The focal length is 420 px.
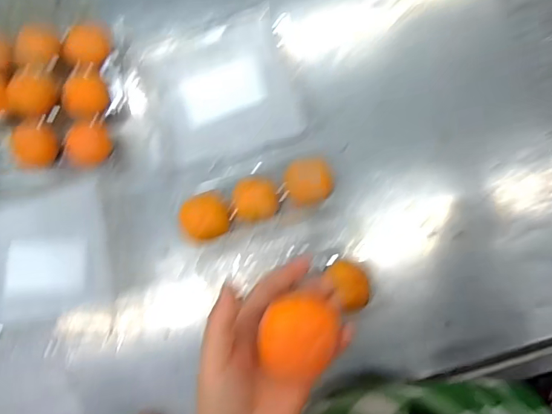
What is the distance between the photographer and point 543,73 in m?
0.474

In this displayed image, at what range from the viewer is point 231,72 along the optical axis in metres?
0.518

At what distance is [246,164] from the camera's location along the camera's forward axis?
512 mm

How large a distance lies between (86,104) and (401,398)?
467 mm

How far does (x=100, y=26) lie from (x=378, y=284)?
473 millimetres

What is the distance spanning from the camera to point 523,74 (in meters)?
0.480

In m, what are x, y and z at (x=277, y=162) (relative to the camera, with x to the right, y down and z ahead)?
(0.002, -0.055, 0.506)

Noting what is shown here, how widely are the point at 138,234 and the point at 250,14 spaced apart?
307 mm

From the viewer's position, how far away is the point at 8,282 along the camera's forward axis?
0.513m

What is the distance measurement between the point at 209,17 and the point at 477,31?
0.325 meters

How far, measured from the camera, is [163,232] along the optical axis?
0.507 m

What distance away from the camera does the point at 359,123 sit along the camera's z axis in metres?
0.505

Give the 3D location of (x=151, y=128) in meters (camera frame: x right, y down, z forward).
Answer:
(-0.156, -0.098, 0.516)

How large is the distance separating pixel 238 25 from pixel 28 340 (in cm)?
46.9

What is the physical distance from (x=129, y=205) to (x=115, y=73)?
164 millimetres

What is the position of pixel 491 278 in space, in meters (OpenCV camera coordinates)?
(0.248, 0.083, 0.484)

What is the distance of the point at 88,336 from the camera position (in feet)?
1.711

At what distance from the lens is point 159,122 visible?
1.695ft
